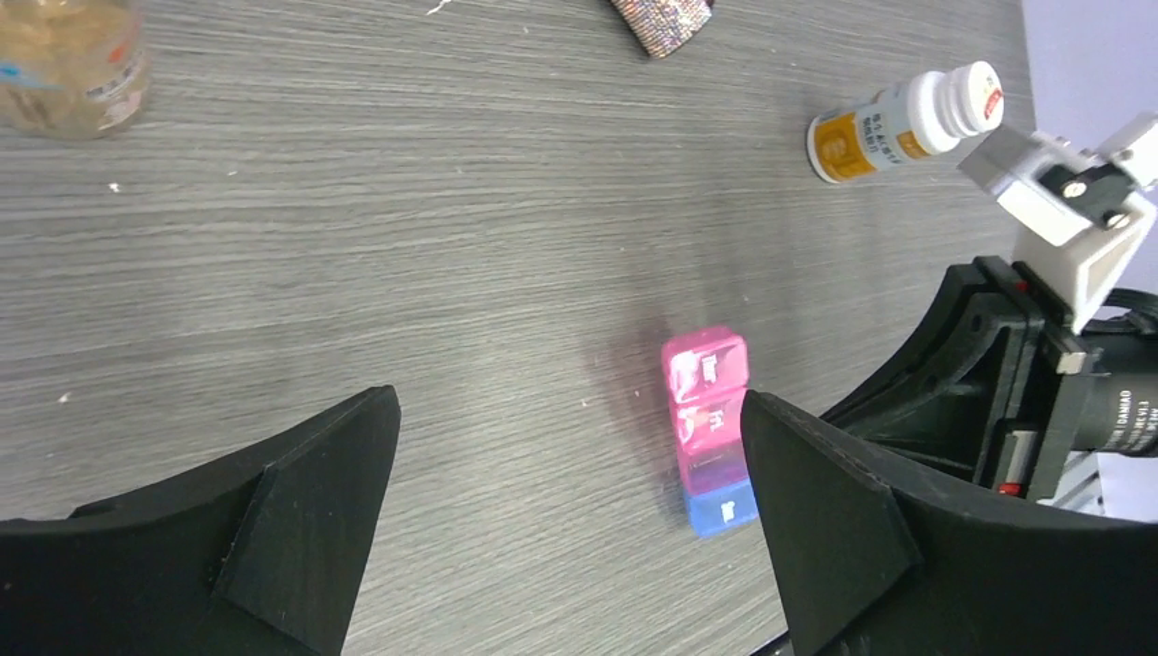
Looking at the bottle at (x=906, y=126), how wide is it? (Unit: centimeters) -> I'd estimate 4.7 cm.
